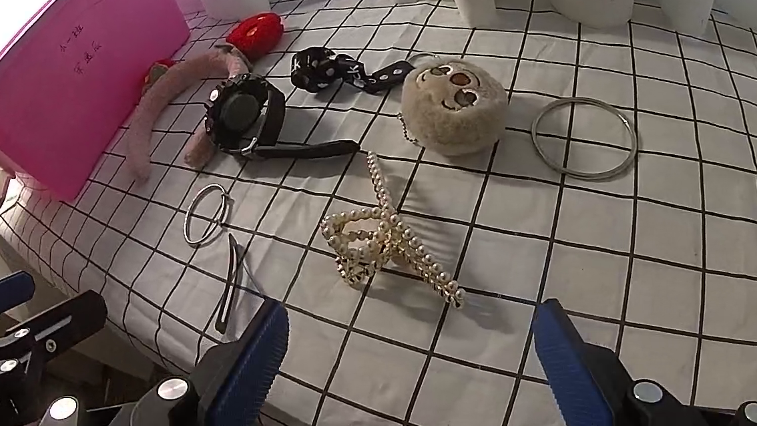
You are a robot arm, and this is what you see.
To pick up the round beige plush sloth-face charm at x=451, y=103, how wide is it across? Measure in m.
0.065 meters

Find the distance between the round beige plush sloth-face charm at x=451, y=103 and the camera. Measure in m.
0.240 meters

Estimate depth: the pink bin at x=81, y=55. Measure in m.
0.319 meters

Using depth, how far is the round beige plush sloth-face charm at x=451, y=103 from the pink bin at x=81, y=55? Measure in m.
0.411 meters

